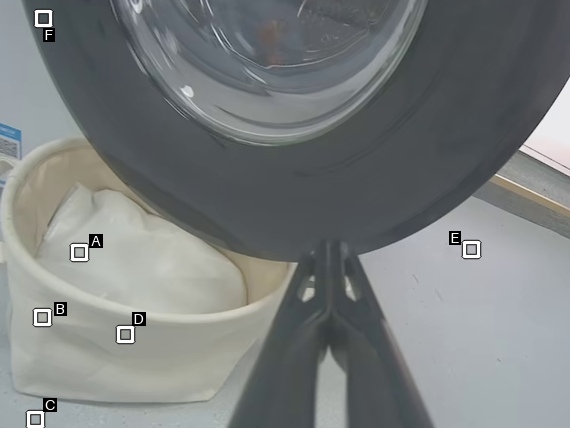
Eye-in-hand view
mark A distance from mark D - 18.7cm
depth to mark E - 106.1cm
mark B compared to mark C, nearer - Mark B
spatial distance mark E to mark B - 100.8cm
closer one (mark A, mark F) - Mark F
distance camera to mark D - 38.8cm
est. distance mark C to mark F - 42.3cm
